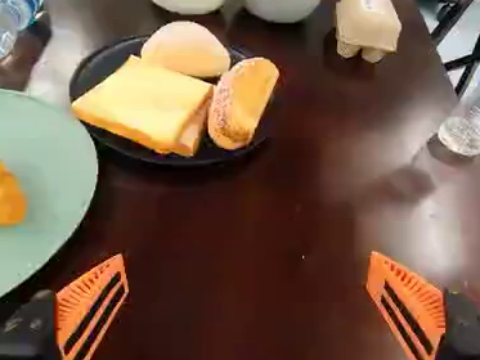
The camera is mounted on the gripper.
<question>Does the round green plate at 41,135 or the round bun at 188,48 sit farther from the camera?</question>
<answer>the round bun</answer>
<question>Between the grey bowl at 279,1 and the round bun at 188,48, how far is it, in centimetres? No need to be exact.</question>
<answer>around 22 cm</answer>
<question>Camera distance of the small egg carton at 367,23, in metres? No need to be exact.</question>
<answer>around 0.49 m</answer>
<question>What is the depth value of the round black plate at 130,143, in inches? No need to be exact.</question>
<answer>around 13 in</answer>
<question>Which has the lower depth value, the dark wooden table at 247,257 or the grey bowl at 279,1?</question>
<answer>the dark wooden table</answer>
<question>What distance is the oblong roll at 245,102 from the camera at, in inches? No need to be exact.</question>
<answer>around 13 in</answer>
